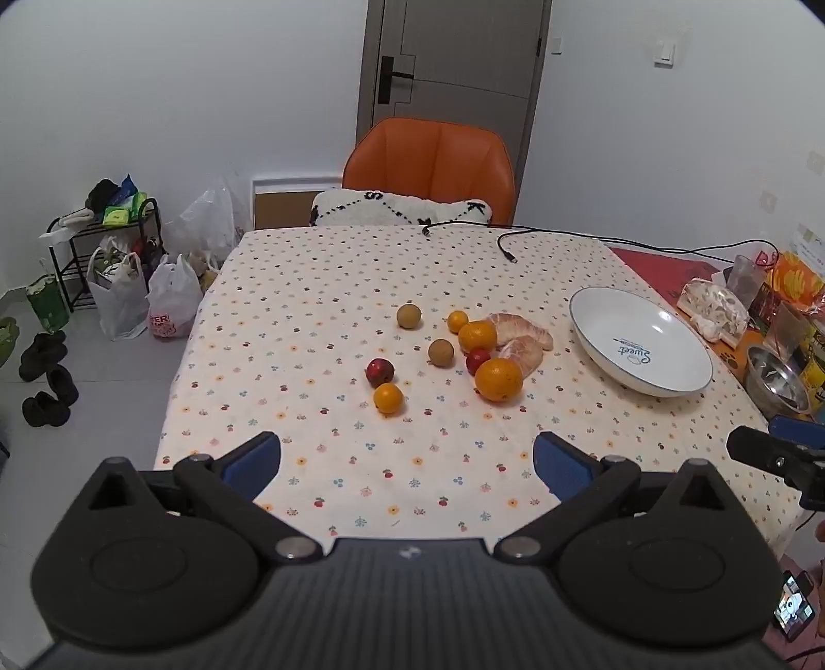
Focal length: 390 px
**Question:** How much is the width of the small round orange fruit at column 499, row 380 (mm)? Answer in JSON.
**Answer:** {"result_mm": 43}

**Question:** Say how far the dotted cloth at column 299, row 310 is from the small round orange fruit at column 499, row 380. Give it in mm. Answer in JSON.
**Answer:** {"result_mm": 240}

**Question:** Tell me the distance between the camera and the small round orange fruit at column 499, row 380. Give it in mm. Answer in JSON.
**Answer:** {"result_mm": 328}

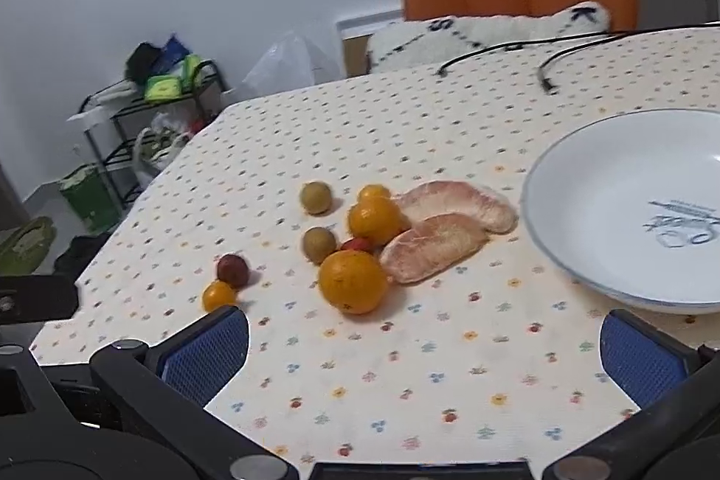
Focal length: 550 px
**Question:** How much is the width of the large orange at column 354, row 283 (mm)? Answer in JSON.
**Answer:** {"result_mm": 42}

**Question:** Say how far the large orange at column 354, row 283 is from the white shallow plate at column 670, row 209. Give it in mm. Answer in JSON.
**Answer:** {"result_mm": 214}

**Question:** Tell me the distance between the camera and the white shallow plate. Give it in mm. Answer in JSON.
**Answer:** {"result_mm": 348}

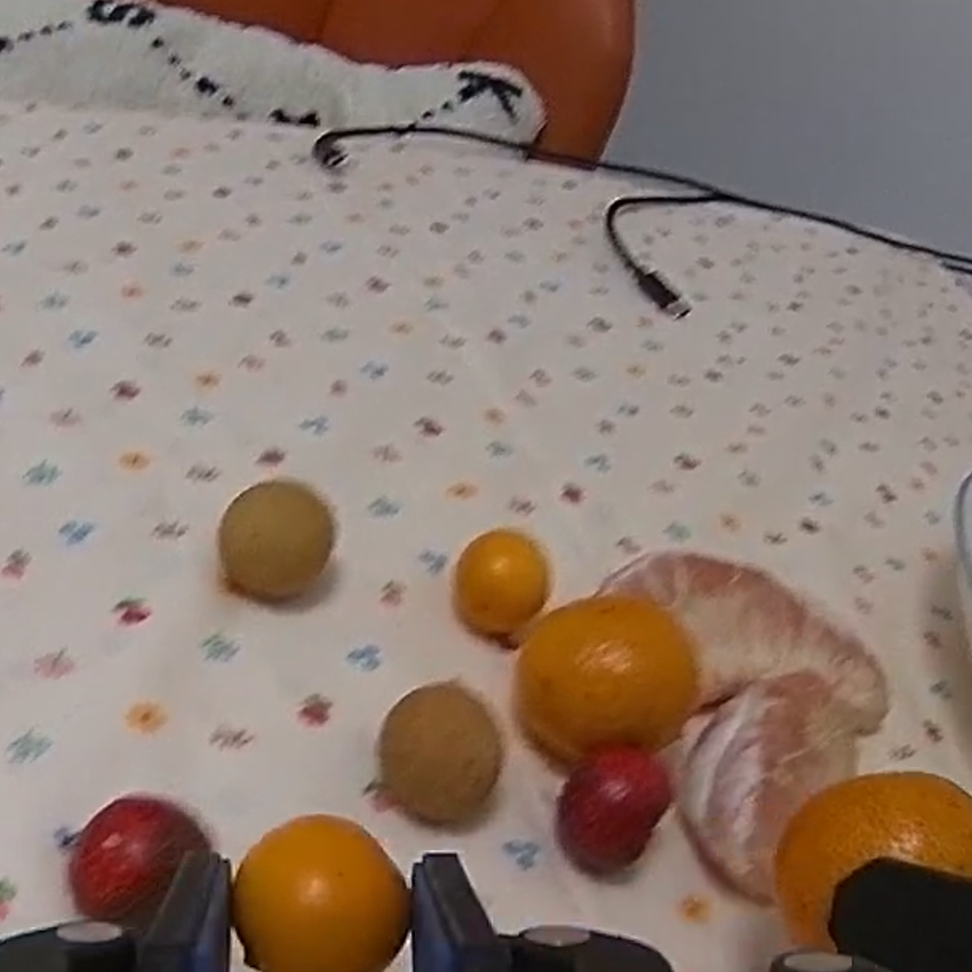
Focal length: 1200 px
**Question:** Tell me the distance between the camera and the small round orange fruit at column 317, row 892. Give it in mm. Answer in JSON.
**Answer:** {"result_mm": 144}

